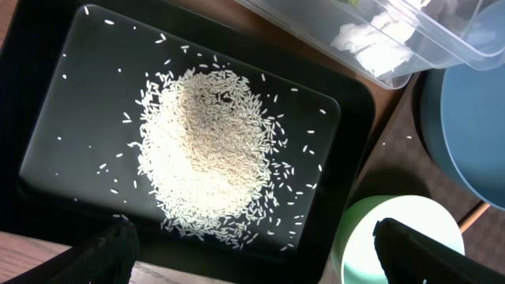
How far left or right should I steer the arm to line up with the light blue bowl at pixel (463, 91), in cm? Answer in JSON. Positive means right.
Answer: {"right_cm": 22.7}
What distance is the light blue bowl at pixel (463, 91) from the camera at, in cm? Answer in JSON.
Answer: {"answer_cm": 27.4}
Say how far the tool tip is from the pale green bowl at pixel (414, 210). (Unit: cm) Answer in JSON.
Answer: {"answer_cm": 21.0}
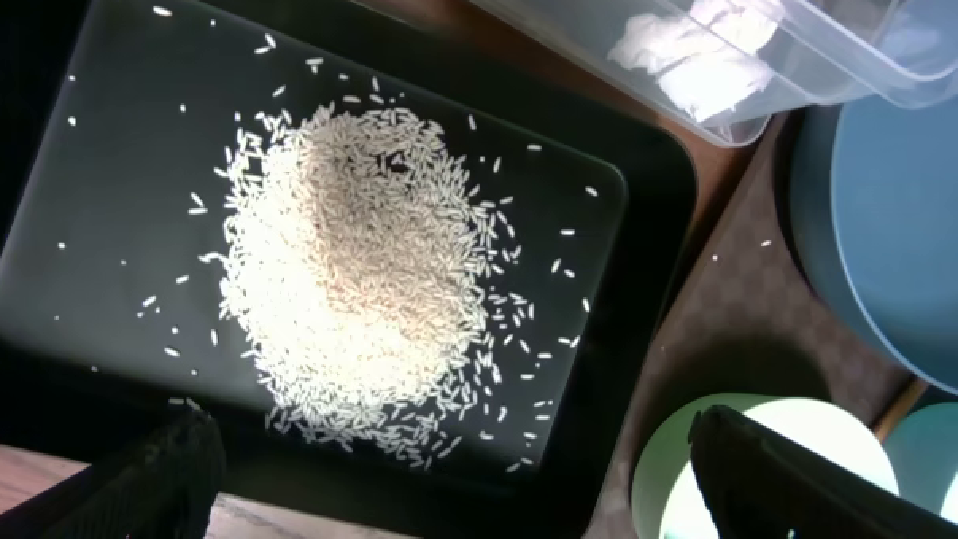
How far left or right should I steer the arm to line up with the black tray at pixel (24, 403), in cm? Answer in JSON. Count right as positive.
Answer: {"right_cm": -16.6}
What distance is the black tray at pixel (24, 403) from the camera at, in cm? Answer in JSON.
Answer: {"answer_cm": 19.9}
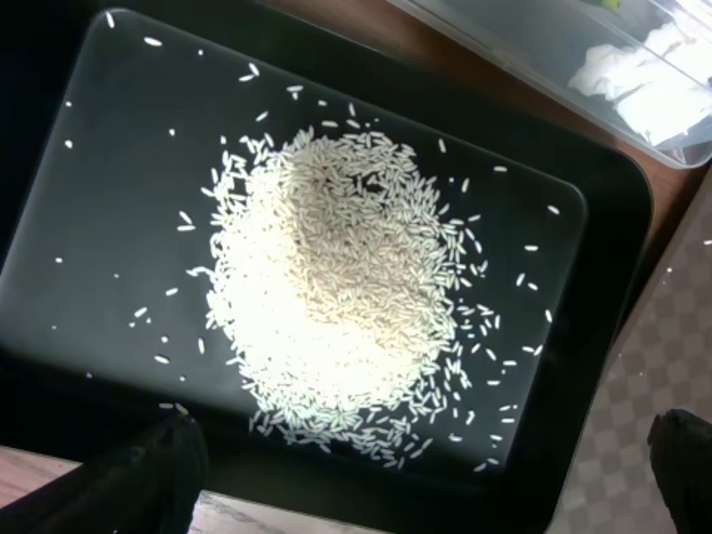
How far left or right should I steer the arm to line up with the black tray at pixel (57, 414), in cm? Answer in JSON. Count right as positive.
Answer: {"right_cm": -15.5}
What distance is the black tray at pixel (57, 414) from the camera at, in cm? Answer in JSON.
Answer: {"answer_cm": 20.2}
